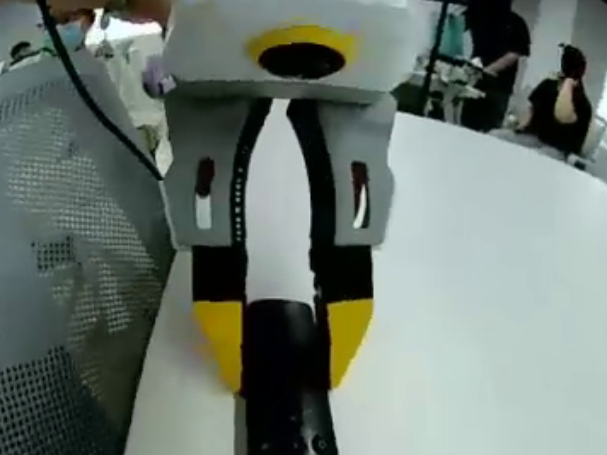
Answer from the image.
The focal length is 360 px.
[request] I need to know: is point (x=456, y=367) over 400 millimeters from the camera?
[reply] No.
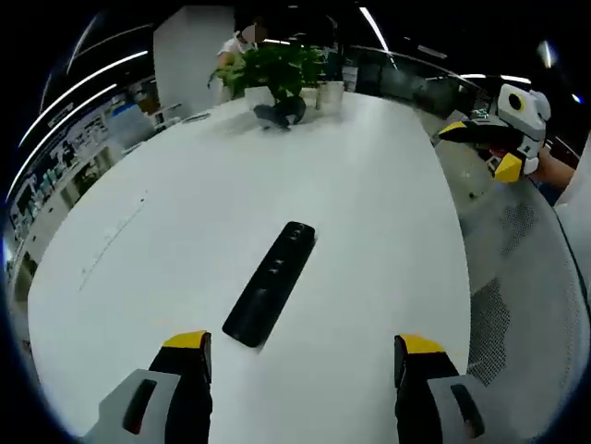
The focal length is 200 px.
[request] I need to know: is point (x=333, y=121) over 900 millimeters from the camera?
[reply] No.
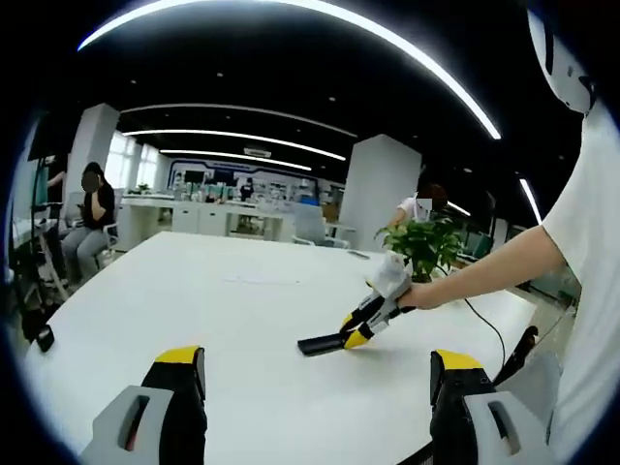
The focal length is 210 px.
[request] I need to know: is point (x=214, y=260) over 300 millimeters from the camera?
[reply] Yes.
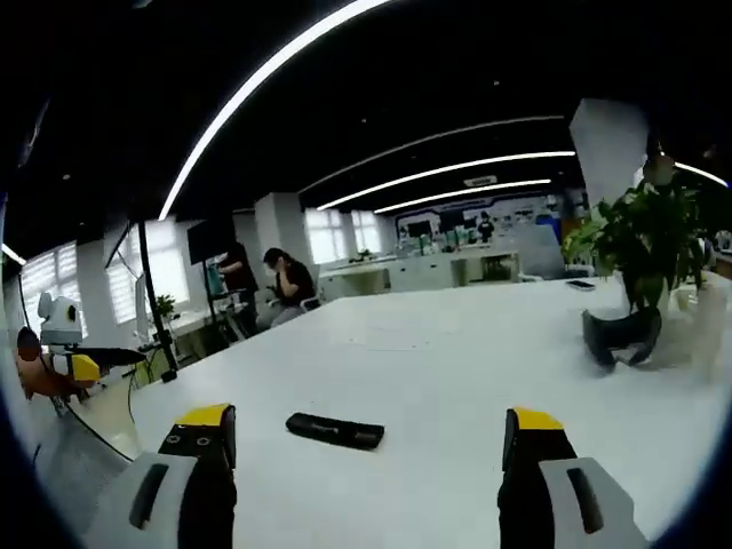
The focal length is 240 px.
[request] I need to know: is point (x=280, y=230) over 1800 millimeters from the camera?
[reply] Yes.
